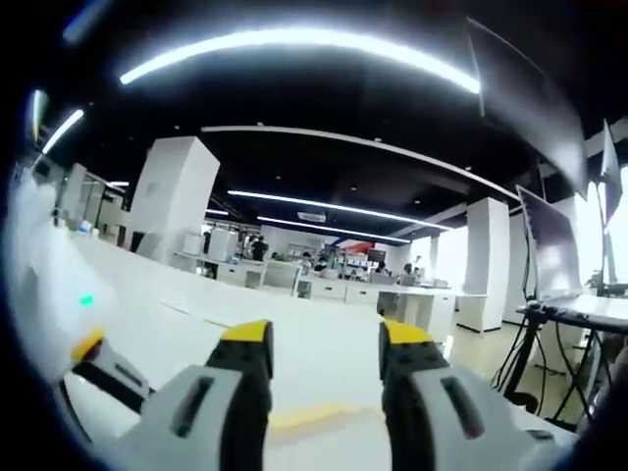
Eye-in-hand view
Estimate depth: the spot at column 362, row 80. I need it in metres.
Approx. 1.763 metres
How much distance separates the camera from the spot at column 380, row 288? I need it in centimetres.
Approx. 245.3 centimetres
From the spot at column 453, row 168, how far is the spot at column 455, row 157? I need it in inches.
Approx. 7.5 inches
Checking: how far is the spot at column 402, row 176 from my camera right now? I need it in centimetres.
Approx. 344.4 centimetres
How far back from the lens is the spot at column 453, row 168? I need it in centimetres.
Approx. 259.9 centimetres
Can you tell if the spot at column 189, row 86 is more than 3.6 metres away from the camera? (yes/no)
No
